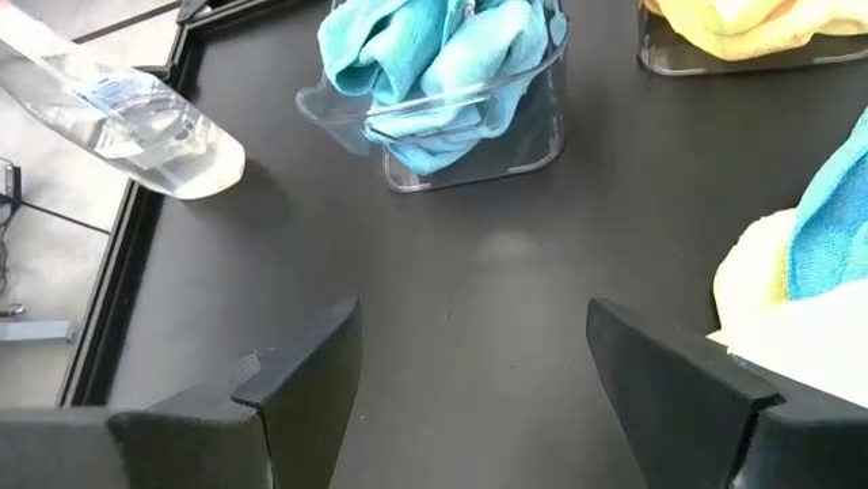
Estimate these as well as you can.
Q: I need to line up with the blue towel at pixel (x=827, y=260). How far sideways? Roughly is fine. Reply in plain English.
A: For the blue towel at pixel (x=827, y=260): 18 cm right.
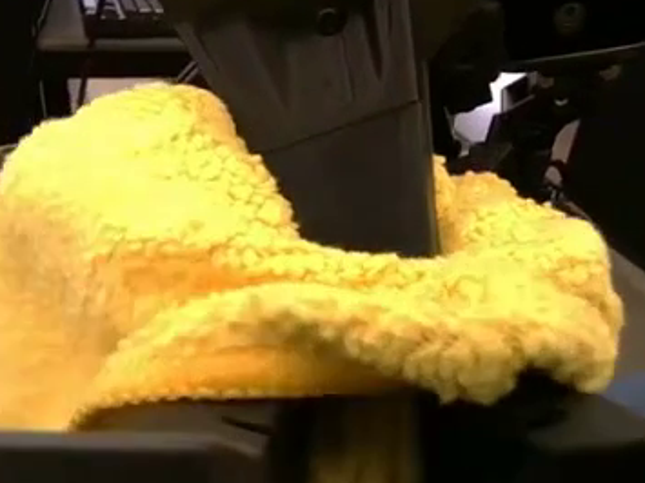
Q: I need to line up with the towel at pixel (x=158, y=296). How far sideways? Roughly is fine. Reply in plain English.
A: For the towel at pixel (x=158, y=296): 3 cm left.
